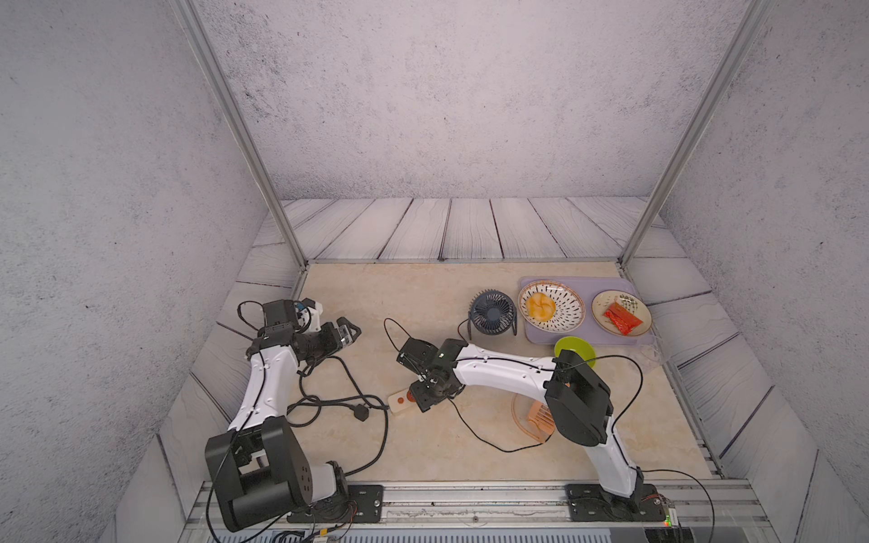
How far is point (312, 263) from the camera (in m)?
1.26
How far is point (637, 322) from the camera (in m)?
1.03
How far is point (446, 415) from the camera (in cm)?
87.4
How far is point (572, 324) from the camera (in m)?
1.03
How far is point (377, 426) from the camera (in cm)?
86.4
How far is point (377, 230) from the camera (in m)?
1.17
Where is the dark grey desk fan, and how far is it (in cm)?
(501, 302), 97.0 cm
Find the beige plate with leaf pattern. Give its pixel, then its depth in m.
(622, 312), 1.060 m
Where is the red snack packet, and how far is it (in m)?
(616, 315), 1.042 m
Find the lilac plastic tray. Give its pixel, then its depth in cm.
(589, 288), 112.0 cm
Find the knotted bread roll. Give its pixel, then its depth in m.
(541, 307), 1.049 m
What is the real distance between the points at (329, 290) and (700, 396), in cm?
113.8
